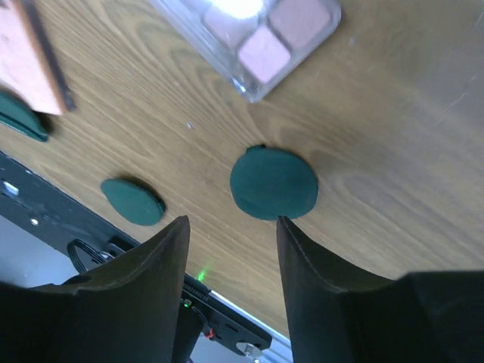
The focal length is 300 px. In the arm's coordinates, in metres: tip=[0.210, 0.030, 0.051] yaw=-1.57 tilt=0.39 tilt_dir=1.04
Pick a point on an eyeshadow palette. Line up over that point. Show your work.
Eyeshadow palette: pixel (254, 41)
Where the gripper would land: (252, 182)
Offset right in the image ≈ 0.000 m
Offset up in the image ≈ 0.077 m
Image right, in the arm's axes = (cos(yaw), sin(yaw)) = (cos(-1.57), sin(-1.57)) = (0.001, -1.000)
Image up, in the arm's axes = (-sin(yaw), cos(yaw)) = (1.000, 0.001)
Move = offset right × image right + offset up × image up = 0.000 × (0.001, -1.000) + 0.077 × (1.000, 0.001) = (0.077, 0.000) m
Target = tip + move = (0.210, 0.030) + (0.077, 0.000) = (0.287, 0.030) m
Distance to move = √(0.077² + 0.000²) = 0.077 m
Lined up before moving (within 0.02 m)? 0.077 ≥ 0.02, so no
